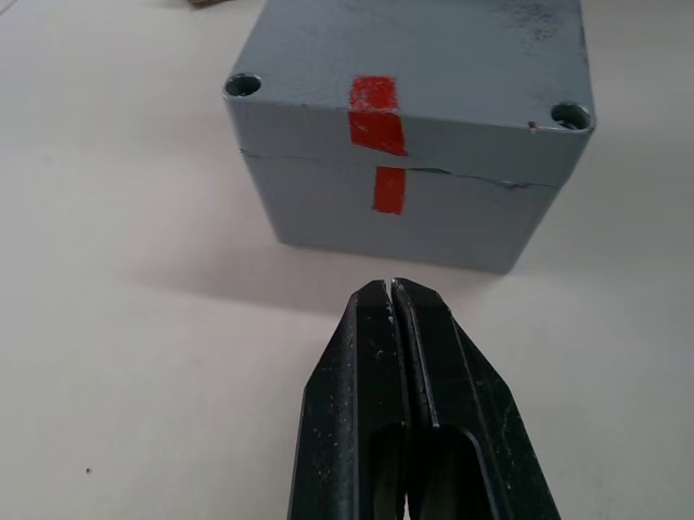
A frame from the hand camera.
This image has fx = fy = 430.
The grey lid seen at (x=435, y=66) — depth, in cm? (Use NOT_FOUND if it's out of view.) 9.3 cm
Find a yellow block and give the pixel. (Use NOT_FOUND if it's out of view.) NOT_FOUND
